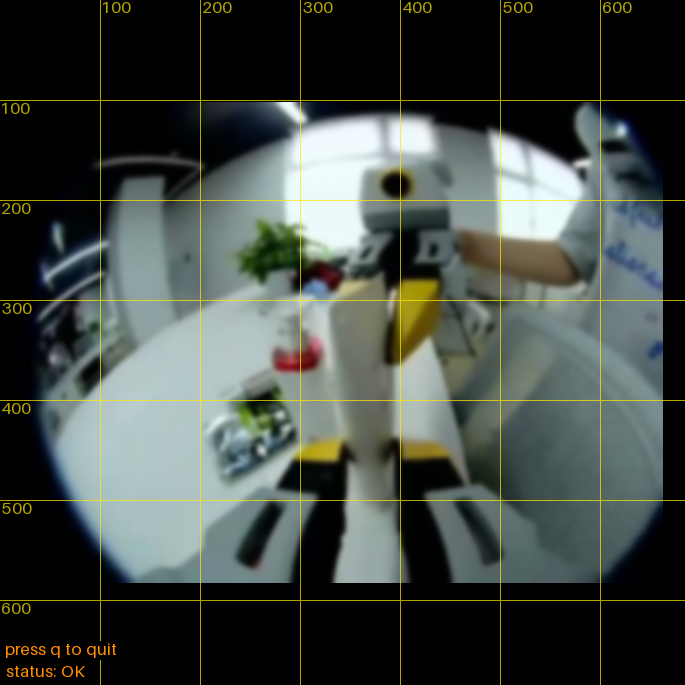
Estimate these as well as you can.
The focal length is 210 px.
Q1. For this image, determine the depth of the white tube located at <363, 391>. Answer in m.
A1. 0.09 metres

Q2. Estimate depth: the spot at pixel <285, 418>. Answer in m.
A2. 0.26 metres

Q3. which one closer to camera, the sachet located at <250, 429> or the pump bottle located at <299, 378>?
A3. the pump bottle

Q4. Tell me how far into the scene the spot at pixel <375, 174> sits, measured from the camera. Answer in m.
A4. 0.13 metres

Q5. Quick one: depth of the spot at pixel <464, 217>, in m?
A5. 1.73 metres

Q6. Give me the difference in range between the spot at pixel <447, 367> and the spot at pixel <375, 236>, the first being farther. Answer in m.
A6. 1.15 metres

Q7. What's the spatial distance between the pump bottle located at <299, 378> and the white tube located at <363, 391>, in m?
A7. 0.08 metres

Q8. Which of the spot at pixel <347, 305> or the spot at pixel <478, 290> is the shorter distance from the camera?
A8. the spot at pixel <347, 305>

